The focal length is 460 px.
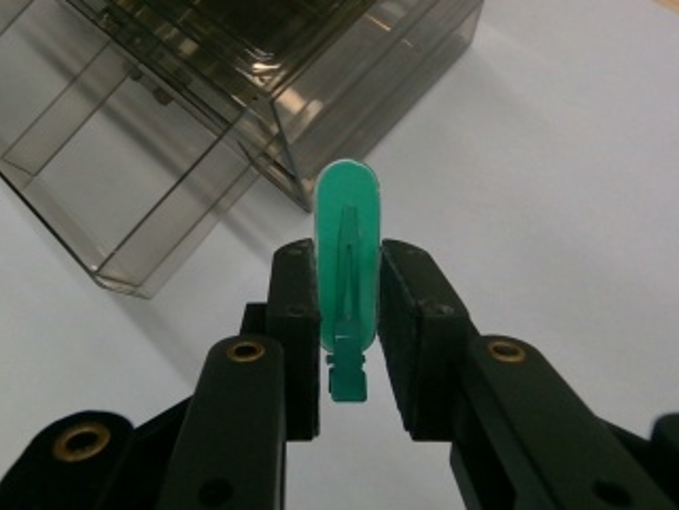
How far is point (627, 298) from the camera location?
8.61 inches

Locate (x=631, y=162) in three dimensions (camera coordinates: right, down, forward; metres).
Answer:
(0.144, -0.046, 0.236)

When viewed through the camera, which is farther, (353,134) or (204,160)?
(353,134)

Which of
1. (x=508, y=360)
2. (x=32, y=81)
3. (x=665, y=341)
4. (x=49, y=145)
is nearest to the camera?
(x=508, y=360)

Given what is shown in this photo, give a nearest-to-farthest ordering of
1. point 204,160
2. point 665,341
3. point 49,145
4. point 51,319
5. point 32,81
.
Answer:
point 204,160
point 49,145
point 665,341
point 51,319
point 32,81

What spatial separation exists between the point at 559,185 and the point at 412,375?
0.19 meters

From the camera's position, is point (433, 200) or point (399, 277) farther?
point (433, 200)

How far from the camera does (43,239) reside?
25.2 cm

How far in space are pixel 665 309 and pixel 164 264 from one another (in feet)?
0.72

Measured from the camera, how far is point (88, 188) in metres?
0.26

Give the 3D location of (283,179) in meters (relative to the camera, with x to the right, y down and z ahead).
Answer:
(-0.027, -0.036, 0.222)

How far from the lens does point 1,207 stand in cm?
26.0

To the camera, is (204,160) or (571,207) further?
(571,207)

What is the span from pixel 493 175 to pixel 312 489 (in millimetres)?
175

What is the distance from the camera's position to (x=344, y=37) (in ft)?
0.50

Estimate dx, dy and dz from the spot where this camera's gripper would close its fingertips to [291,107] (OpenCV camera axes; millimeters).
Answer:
(-18, -57, 44)

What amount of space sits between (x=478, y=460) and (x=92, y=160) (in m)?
0.27

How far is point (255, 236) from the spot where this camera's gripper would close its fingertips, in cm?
13.7

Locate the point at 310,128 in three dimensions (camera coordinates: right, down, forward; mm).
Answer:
(-11, -49, 178)

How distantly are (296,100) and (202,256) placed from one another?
0.12 m

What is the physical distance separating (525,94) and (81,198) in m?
0.25

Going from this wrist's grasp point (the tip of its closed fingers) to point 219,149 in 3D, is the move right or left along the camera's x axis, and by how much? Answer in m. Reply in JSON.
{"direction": "left", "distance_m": 0.042}

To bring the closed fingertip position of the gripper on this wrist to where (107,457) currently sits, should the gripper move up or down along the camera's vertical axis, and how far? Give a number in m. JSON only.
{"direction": "down", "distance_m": 0.018}

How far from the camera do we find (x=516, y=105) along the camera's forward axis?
0.25m

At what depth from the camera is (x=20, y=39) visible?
294 millimetres

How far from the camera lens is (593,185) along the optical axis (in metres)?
0.23

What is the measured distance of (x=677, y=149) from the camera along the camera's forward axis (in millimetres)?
236
